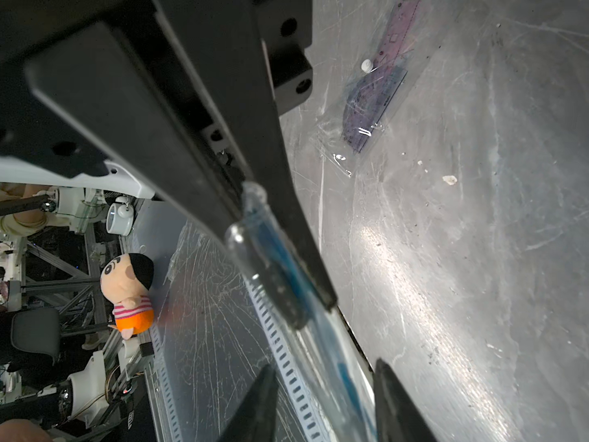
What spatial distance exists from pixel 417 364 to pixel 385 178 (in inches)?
7.37

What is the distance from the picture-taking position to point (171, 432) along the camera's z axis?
602 mm

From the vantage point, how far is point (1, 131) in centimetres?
6.7

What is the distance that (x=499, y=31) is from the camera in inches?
9.36

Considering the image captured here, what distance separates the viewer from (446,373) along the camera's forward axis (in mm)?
249

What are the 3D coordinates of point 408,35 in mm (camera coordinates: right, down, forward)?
(130, -195, 299)

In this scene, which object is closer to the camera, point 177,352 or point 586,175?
point 586,175

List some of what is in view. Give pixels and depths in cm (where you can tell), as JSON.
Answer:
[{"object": "blue ruler", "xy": [282, 256]}, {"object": "grey table", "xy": [526, 240], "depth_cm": 21.4}, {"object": "doll", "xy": [129, 290], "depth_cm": 65.9}, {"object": "clear pouch", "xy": [245, 235]}, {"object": "purple pouch", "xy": [371, 100], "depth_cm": 32.5}]

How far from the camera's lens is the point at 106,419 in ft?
2.907

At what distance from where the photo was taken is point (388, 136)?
1.010ft

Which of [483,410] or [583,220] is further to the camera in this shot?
[483,410]

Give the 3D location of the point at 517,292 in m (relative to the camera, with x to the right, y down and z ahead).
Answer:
(0.189, 0.057, 0.216)

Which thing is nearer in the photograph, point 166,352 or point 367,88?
point 367,88

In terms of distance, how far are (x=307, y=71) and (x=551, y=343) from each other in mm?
262

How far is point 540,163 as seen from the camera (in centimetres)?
21.1

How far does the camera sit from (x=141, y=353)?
2.218 ft

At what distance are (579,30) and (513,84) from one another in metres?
0.052

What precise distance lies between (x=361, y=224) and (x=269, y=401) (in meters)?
0.257
